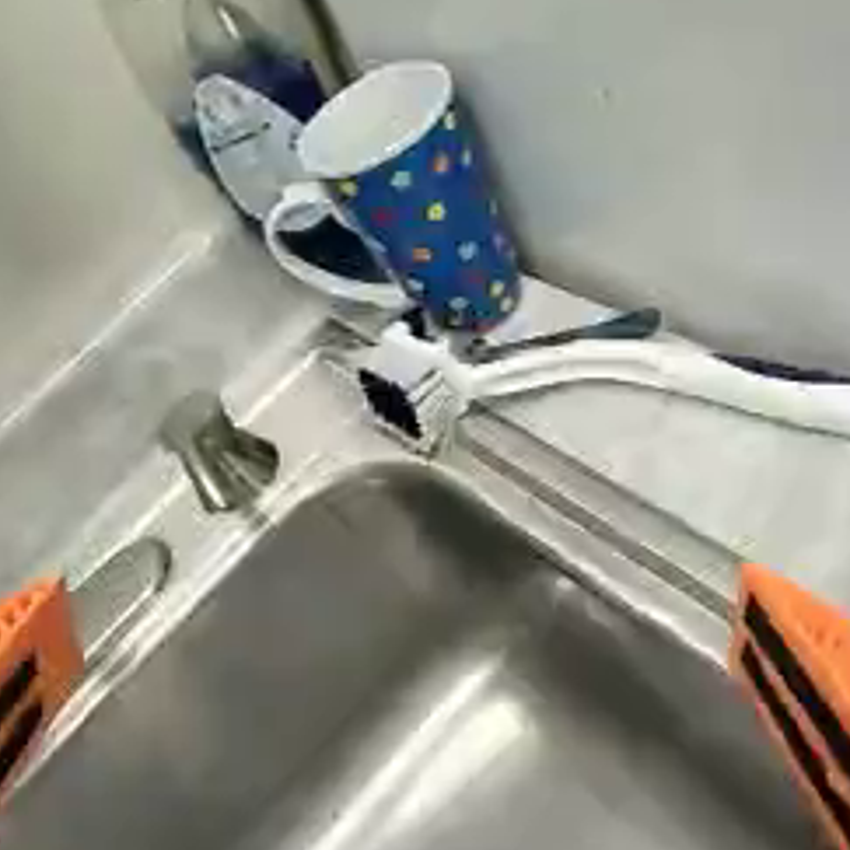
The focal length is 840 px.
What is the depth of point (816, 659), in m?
0.14
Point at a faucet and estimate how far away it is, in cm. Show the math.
Location: (229, 463)
Edge pixels: (165, 415), (262, 496)
Span in pixels = √((262 − 165)² + (496 − 415)²) = 126 px
Actual span ≈ 7.5 cm
Depth = focal length × actual span ÷ span in pixels = 840 × 7.5 ÷ 126 = 50.0 cm
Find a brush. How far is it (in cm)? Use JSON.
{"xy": [414, 383], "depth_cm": 43.6}
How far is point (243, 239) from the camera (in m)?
0.55
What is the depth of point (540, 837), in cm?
51.5
